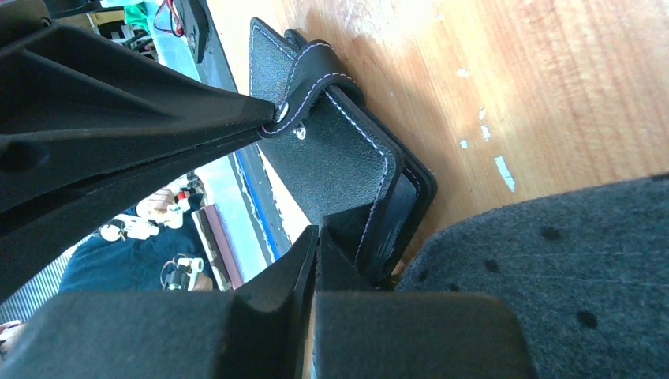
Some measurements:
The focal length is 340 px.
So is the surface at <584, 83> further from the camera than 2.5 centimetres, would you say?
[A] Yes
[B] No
[A] Yes
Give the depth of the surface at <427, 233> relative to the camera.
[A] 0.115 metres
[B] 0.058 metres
[A] 0.115 metres
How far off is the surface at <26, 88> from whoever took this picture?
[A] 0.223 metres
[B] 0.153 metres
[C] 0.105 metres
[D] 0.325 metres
[C] 0.105 metres
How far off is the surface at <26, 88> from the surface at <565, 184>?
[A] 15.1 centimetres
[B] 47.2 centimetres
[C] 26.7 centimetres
[A] 15.1 centimetres
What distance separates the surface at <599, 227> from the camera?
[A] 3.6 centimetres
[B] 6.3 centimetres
[B] 6.3 centimetres
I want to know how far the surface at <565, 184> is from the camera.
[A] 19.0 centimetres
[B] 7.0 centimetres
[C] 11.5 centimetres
[B] 7.0 centimetres
